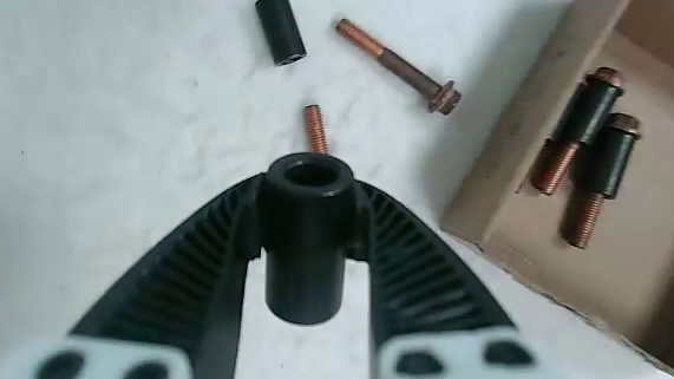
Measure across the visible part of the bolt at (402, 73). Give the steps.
True size ≈ 6.8 cm
Edge pixels: (342, 37), (455, 105)
Apparent size = √((455 - 342)² + (105 - 37)²) = 132 px
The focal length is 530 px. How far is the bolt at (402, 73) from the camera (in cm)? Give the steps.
Depth = focal length × true size / apparent size = 530 × 6.8 / 132 = 27.3 cm
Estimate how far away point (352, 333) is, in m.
0.27
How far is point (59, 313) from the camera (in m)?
0.26
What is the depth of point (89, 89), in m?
0.27
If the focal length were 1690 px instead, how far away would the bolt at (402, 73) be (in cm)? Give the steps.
Depth = focal length × true size / apparent size = 1690 × 6.8 / 132 = 87.1 cm
